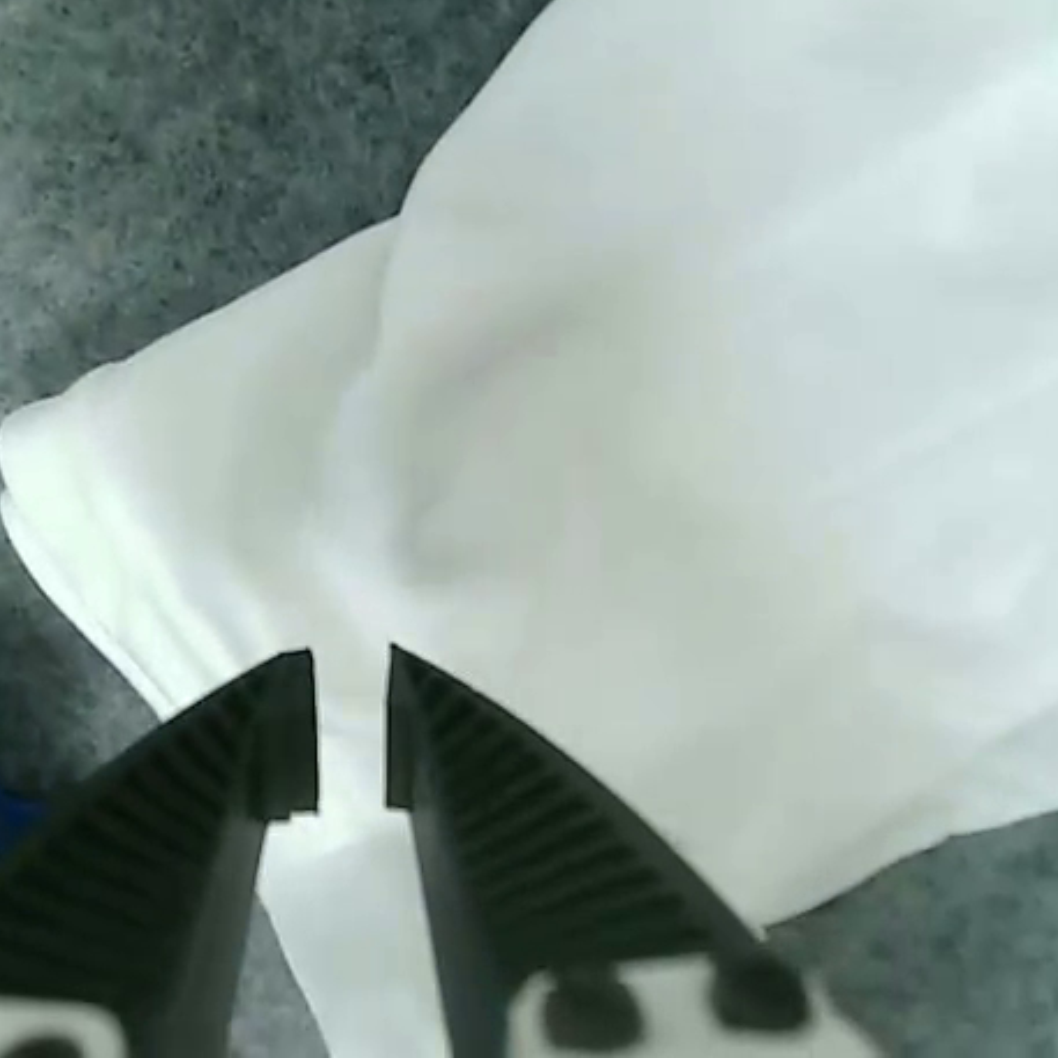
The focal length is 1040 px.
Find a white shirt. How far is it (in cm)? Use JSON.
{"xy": [681, 364], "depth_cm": 15.8}
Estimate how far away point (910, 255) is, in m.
0.152
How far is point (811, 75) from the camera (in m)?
0.146
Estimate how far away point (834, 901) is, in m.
0.184
